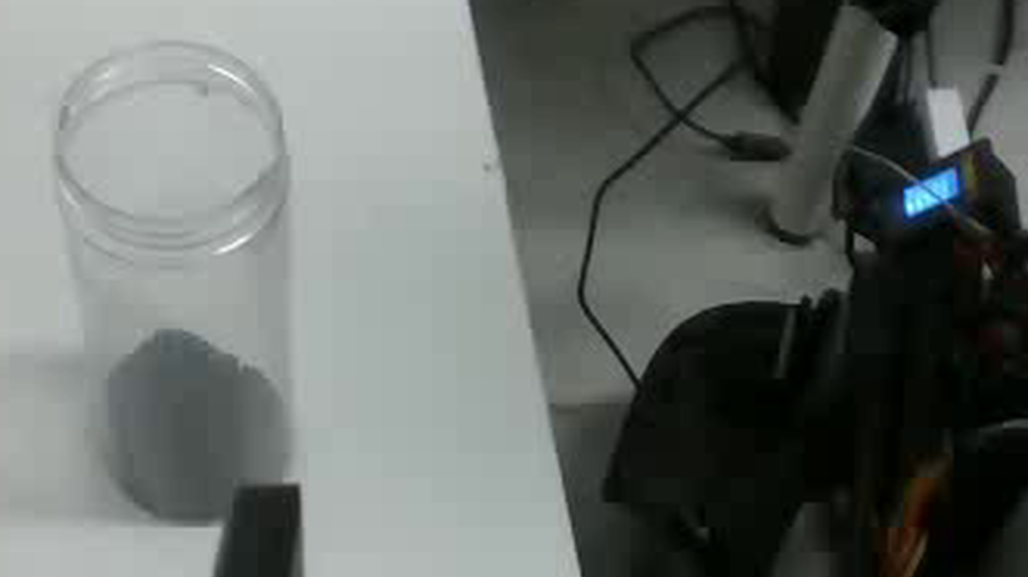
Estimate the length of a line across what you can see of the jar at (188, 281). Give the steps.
Real size ≈ 5.9 cm
Edge pixels: (79, 291), (286, 273)
Size in the image = √((286 - 79)² + (291 - 273)²) = 208 px
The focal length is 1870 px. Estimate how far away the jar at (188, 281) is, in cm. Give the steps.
Distance = focal length · real size / size in the image = 1870 · 5.9 / 208 = 53.0 cm
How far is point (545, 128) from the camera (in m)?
1.42
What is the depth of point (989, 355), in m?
0.95
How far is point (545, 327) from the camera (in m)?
1.34
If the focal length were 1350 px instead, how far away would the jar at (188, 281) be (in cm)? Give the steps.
Distance = focal length · real size / size in the image = 1350 · 5.9 / 208 = 38.3 cm
